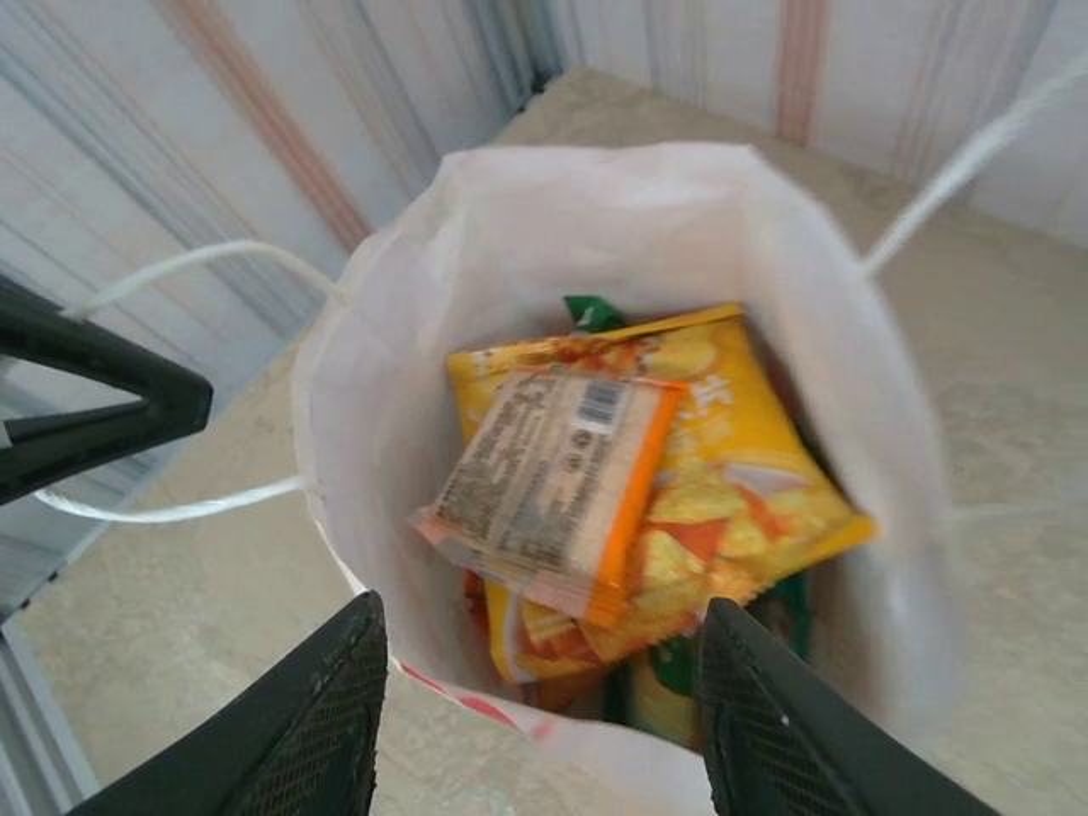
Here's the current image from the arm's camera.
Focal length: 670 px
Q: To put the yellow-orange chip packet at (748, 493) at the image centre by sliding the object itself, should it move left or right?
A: Left.
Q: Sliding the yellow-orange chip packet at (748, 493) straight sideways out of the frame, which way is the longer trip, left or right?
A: Left.
